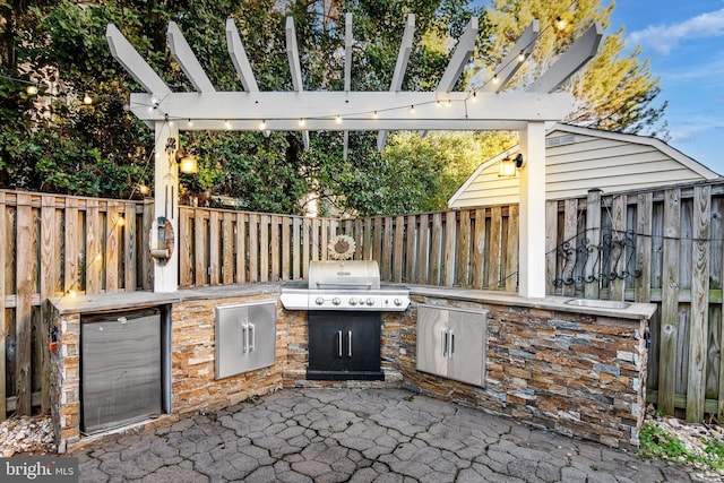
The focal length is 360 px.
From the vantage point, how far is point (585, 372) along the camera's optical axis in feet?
8.54

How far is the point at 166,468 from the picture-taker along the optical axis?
225 cm

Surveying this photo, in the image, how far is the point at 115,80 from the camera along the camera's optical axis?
4.45 m

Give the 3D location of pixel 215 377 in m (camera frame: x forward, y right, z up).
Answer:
(3.15, -1.29, -1.20)

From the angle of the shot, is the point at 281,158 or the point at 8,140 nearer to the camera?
the point at 8,140

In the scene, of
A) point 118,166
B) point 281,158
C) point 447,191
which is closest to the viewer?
point 118,166

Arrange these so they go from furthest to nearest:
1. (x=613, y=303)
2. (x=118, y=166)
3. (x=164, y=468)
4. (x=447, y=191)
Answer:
1. (x=447, y=191)
2. (x=118, y=166)
3. (x=613, y=303)
4. (x=164, y=468)

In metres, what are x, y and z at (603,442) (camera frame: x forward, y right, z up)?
(2.53, 1.71, -1.42)

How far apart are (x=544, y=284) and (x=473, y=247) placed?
79 cm

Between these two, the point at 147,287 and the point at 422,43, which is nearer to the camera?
the point at 147,287

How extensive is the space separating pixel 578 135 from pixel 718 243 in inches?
116

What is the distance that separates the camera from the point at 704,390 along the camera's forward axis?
2697 millimetres

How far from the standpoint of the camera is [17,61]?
13.5ft

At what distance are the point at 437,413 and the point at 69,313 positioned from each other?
2895mm

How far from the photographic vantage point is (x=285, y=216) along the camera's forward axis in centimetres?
455

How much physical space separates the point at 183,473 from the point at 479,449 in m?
1.93

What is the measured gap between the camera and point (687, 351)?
2758mm

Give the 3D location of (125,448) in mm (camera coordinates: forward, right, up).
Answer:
(2498, -1656, -1447)

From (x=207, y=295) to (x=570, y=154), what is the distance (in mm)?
5205

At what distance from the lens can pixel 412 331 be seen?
3570 mm

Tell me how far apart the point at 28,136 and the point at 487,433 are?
18.1 ft

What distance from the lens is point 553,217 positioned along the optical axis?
131 inches

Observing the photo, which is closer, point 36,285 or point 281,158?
point 36,285
